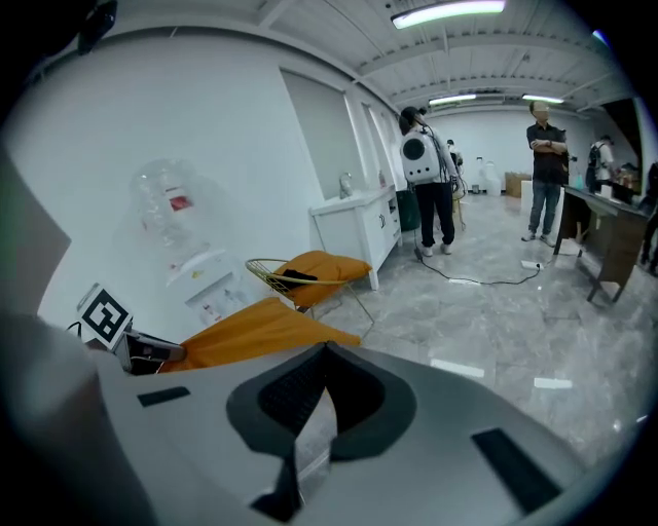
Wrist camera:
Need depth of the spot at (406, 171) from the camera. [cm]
It's about 114.5 centimeters away.
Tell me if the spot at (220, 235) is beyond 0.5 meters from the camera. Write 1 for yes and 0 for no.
1
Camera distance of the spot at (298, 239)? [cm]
I'd say 123.3 centimeters.
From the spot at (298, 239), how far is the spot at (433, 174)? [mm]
About 1244 millimeters.
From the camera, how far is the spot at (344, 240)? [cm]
About 125.5 centimeters from the camera.
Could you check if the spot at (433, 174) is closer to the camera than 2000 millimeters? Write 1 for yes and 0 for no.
1
